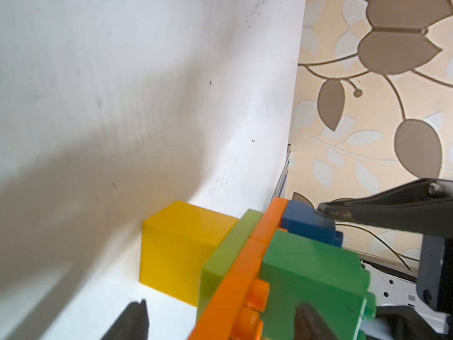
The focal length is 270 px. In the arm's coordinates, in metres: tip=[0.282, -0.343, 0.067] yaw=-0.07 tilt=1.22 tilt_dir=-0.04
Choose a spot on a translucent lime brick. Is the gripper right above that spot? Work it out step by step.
Translucent lime brick: pixel (229, 253)
Spot straight below the gripper: (109, 277)
Offset right in the picture ≈ 0.021 m
Offset up in the picture ≈ 0.007 m
Picture right, in the arm's axes = (cos(yaw), sin(yaw)) = (cos(-0.07), sin(-0.07)) = (0.998, -0.070)
Picture up, in the arm's axes = (-sin(yaw), cos(yaw)) = (0.070, 0.998)
Move = offset right × picture right + offset up × picture up = 0.021 × (0.998, -0.070) + 0.007 × (0.070, 0.998) = (0.021, 0.006) m
Goal = tip + move = (0.282, -0.343) + (0.021, 0.006) = (0.303, -0.337) m
Distance to move = √(0.021² + 0.006²) = 0.022 m
Lined up (within 0.02 m)? 0.022 ≥ 0.02, so no
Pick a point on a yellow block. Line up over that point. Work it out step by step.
Yellow block: pixel (174, 245)
Spot straight below the gripper: (109, 277)
Offset right in the picture ≈ 0.022 m
Offset up in the picture ≈ 0.003 m
Picture right, in the arm's axes = (cos(yaw), sin(yaw)) = (cos(-0.07), sin(-0.07)) = (0.998, -0.070)
Picture up, in the arm's axes = (-sin(yaw), cos(yaw)) = (0.070, 0.998)
Move = offset right × picture right + offset up × picture up = 0.022 × (0.998, -0.070) + 0.003 × (0.070, 0.998) = (0.022, 0.001) m
Goal = tip + move = (0.282, -0.343) + (0.022, 0.001) = (0.304, -0.342) m
Distance to move = √(0.022² + 0.001²) = 0.022 m
Lined up to begin with (within 0.02 m)? 0.022 ≥ 0.02, so no
